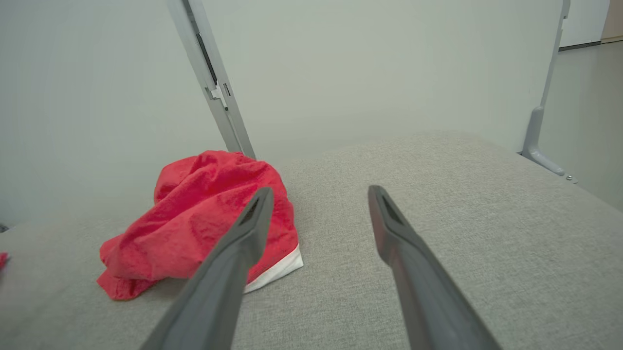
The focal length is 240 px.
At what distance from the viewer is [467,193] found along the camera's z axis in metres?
0.286

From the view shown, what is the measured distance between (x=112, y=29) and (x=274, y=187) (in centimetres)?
69.1

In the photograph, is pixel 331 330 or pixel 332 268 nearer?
pixel 331 330

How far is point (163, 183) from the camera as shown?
27.3 centimetres

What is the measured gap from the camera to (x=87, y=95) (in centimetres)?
65.7

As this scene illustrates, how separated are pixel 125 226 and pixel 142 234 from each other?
200 millimetres

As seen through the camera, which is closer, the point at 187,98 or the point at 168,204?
the point at 168,204

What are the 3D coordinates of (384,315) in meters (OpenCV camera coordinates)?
(0.057, 0.111, 0.186)

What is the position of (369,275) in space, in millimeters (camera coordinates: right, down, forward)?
(52, 92, 217)

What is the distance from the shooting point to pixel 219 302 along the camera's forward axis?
61 millimetres

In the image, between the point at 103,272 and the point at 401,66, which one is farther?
the point at 401,66

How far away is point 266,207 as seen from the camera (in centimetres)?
9.9

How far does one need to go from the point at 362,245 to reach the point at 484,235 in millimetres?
117

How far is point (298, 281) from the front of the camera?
0.738ft

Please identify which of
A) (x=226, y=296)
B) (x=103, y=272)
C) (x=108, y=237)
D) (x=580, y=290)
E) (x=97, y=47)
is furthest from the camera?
(x=97, y=47)

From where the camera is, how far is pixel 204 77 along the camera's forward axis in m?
0.657

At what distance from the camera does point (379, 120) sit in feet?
2.426

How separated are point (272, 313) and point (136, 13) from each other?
75.4 centimetres

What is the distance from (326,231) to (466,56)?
69.8 centimetres

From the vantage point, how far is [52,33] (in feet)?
1.903

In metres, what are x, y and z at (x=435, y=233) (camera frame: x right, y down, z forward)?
(0.125, 0.061, 0.242)

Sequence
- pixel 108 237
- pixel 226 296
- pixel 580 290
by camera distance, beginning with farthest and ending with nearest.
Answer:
pixel 108 237
pixel 580 290
pixel 226 296

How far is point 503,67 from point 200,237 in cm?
88.8
